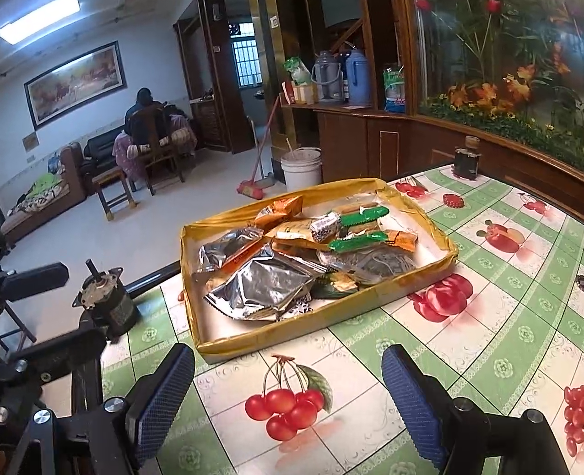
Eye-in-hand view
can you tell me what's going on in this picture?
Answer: a robot gripper is over a fruit-patterned tablecloth with a yellow-edged tray of wrappers and packets on it, and a living area is in the background.
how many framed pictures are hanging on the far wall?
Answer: just one
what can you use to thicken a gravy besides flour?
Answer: cornstarch mixed with cold water
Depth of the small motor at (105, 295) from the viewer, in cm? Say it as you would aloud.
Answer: twenty-five centimetres
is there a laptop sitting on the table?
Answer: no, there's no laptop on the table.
